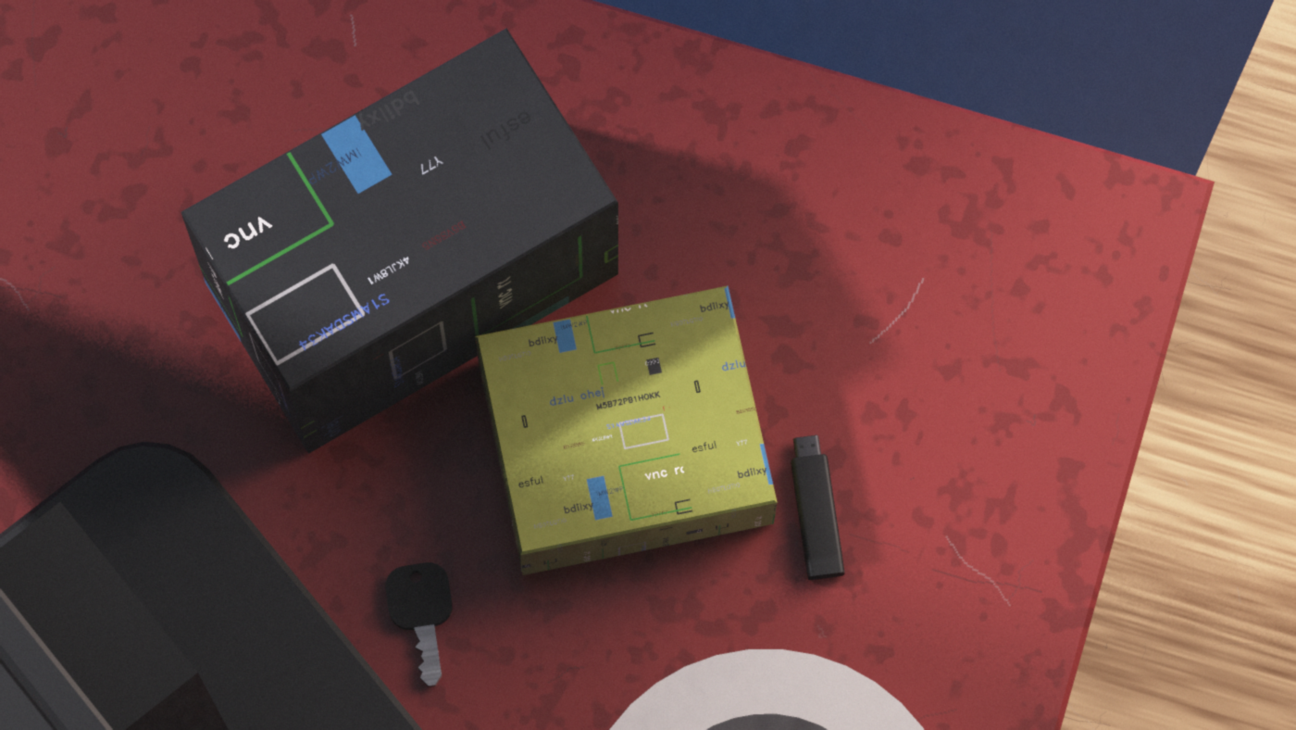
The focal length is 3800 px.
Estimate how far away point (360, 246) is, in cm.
116.3
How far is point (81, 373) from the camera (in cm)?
122.9
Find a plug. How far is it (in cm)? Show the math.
Pixel: (816, 509)
Edge pixels: (805, 437), (826, 577)
Size in pixels = sqrt((826 - 805)^2 + (577 - 437)^2) = 142 px
Actual size: about 4.7 cm
Depth = focal length * actual size / size in pixels = 3800 * 4.7 / 142 = 125.8 cm
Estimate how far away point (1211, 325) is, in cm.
193.0
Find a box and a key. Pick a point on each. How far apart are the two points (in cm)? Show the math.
Box: pixel (406, 239), depth: about 116.3 cm
Key: pixel (420, 610), depth: about 120.4 cm
Offset in the image plane: about 11.6 cm
Depth offset = 120.4 - 116.3 = 4.1 cm
Distance = sqrt(offset in the image plane^2 + depth offset^2) = sqrt(11.6^2 + 4.1^2) = 12.3 cm
